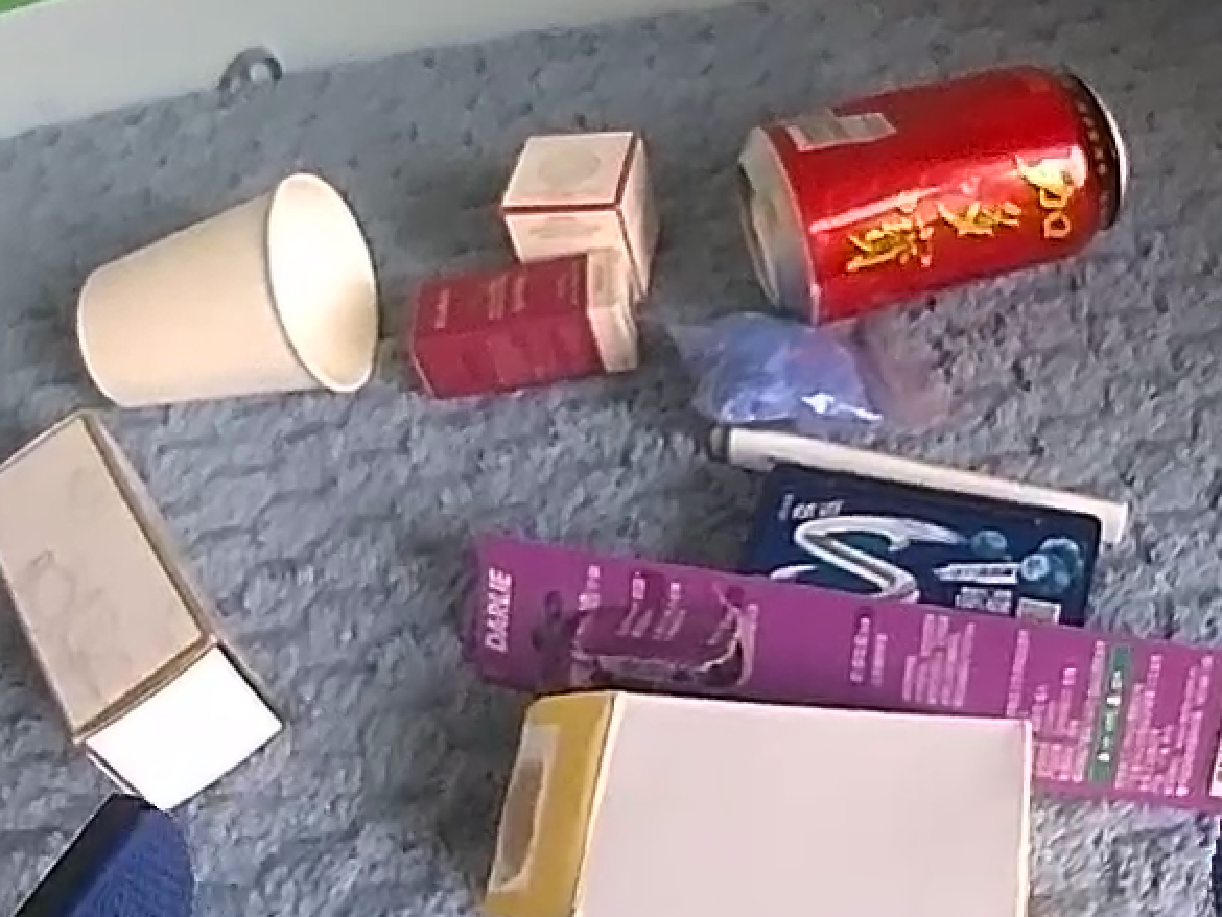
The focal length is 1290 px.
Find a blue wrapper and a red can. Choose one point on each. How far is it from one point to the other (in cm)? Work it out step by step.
Blue wrapper: pixel (874, 539), depth ≈ 33.1 cm
Red can: pixel (874, 201), depth ≈ 36.1 cm
Offset across the image ≈ 9.5 cm
Depth offset = 36.1 − 33.1 = 3.0 cm
Total distance = √(offset across the image² + depth offset²) = √(9.5² + 3.0²) = 10.0 cm
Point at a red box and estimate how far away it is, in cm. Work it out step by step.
Location: (527, 324)
Opposite edges: (405, 344), (632, 307)
Apparent span = √((632 − 405)² + (344 − 307)²) = 230 px
Actual span ≈ 7.2 cm
Depth = focal length × actual span ÷ apparent span = 1290 × 7.2 ÷ 230 = 40.4 cm
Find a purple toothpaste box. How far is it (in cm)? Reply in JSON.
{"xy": [1129, 719], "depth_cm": 29.4}
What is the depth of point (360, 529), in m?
0.382
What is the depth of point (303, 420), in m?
0.415
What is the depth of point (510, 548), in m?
0.339
